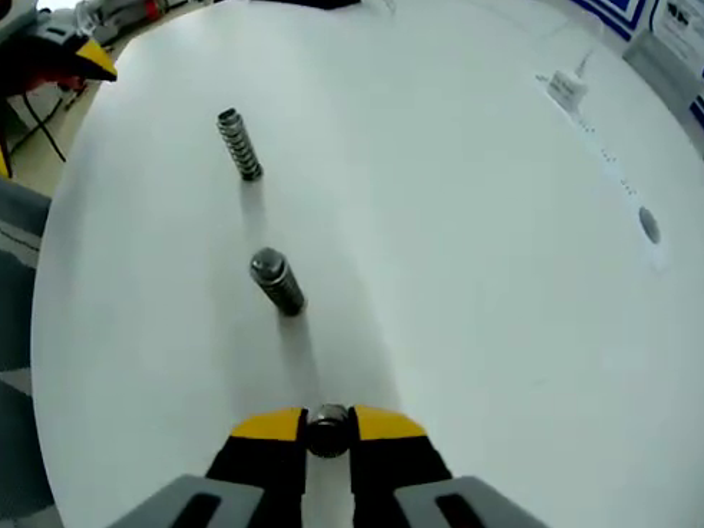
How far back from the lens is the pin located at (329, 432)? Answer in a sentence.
The z-distance from the camera to the pin located at (329, 432) is 9.8cm.

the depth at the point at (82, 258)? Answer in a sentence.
The estimated depth of the point at (82, 258) from the camera is 17.2cm.

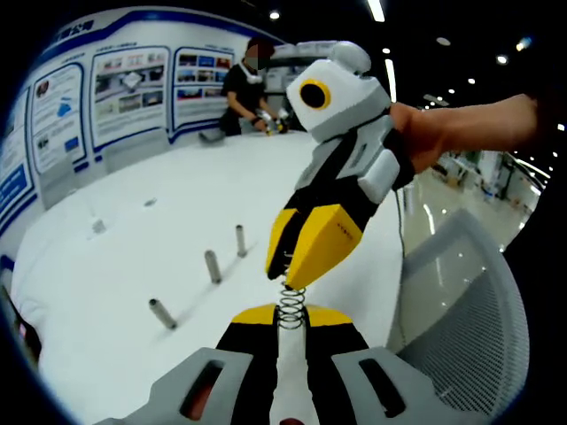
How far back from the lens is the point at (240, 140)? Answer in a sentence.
The z-distance from the camera to the point at (240, 140) is 116.4cm.

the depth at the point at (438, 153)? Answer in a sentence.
The estimated depth of the point at (438, 153) from the camera is 14.2cm.

